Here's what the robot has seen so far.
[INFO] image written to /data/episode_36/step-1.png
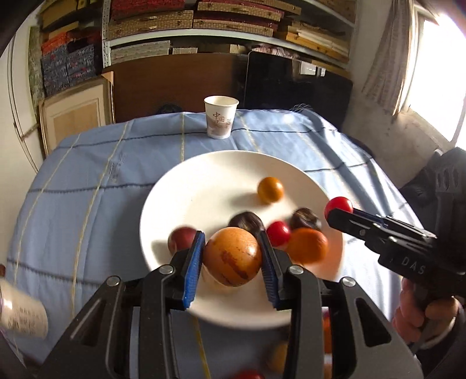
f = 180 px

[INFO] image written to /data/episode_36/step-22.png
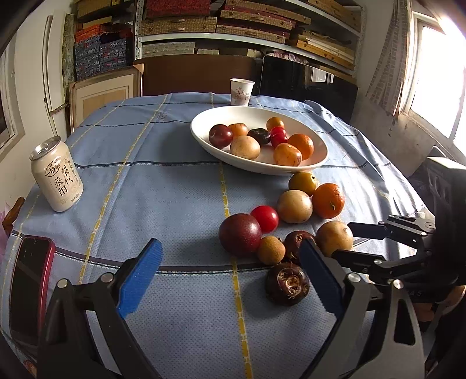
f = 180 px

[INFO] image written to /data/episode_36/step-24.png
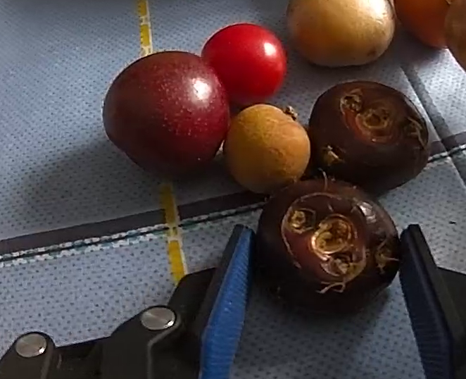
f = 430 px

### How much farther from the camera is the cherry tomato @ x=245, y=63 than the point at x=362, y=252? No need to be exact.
34 mm

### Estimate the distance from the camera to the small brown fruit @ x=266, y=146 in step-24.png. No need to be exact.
129 mm

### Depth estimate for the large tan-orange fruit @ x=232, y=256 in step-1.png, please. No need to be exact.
97 mm

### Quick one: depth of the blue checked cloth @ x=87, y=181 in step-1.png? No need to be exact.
257 mm

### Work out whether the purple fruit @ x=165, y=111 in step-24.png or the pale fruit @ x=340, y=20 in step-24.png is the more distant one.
the pale fruit

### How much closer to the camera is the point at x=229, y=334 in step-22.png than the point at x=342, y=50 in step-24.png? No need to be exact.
42 mm

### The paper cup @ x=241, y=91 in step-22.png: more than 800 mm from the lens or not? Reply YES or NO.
NO

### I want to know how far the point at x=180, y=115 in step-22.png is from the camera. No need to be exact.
416 mm

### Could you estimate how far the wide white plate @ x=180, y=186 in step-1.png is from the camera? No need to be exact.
248 mm

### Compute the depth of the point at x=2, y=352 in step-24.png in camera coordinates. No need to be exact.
121 mm

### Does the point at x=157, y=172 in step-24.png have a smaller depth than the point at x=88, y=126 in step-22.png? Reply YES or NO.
YES

